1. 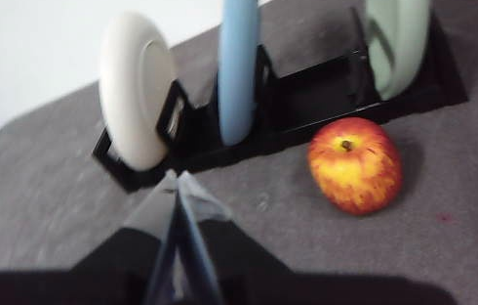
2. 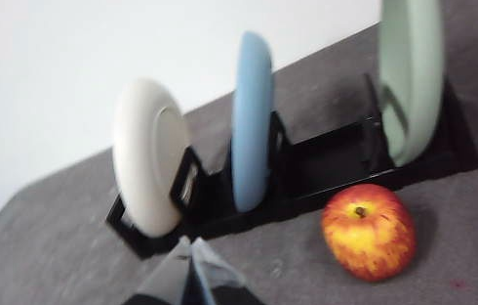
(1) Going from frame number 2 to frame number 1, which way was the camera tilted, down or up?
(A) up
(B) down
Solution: (B)
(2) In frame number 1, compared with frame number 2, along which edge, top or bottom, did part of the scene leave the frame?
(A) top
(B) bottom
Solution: (A)
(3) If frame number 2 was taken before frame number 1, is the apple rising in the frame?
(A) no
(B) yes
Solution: (B)
